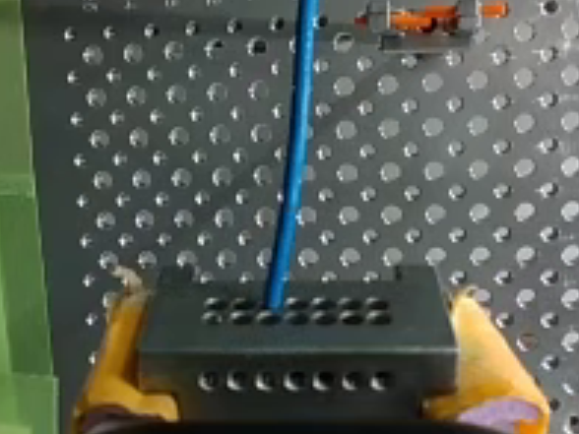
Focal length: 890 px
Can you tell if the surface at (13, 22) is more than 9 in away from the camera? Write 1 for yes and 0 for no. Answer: 1
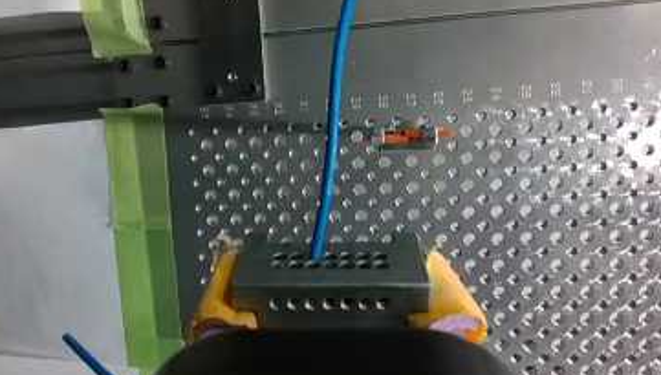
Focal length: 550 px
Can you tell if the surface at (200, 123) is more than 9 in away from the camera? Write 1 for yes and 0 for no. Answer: 1
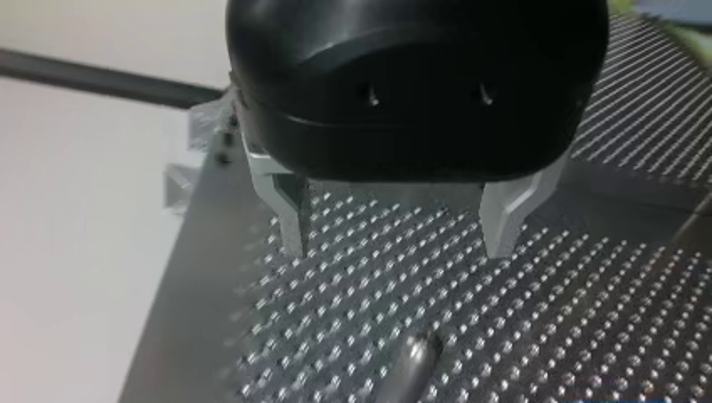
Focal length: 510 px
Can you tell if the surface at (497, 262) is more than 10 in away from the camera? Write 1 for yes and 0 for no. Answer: 1
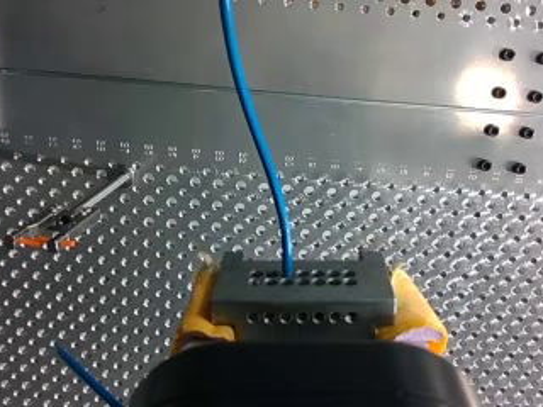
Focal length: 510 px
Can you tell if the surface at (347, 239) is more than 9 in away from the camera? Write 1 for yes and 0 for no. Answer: 1
